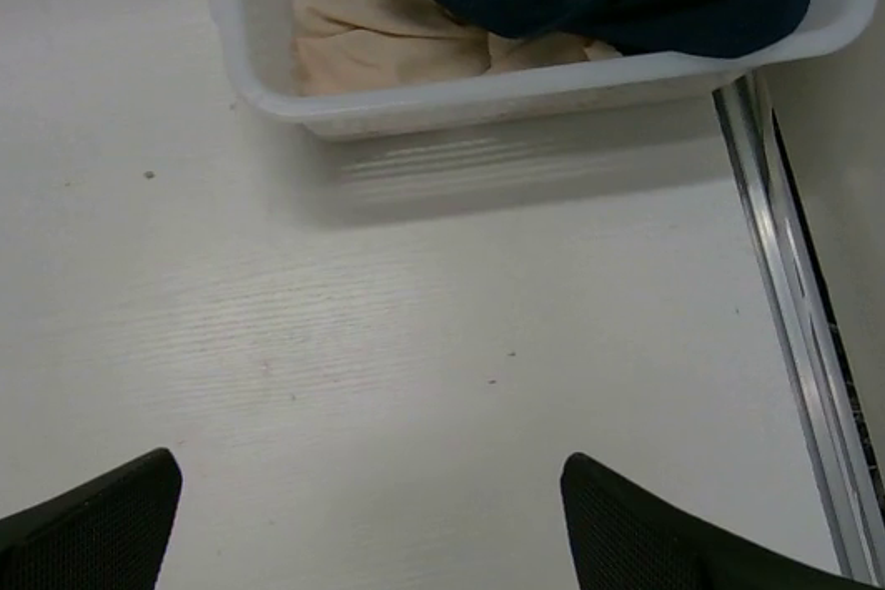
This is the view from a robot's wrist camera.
lateral move to align with the beige cloth located at [366, 37]: 13mm to the left.
the beige cloth located at [366, 37] z distance from camera: 400mm.
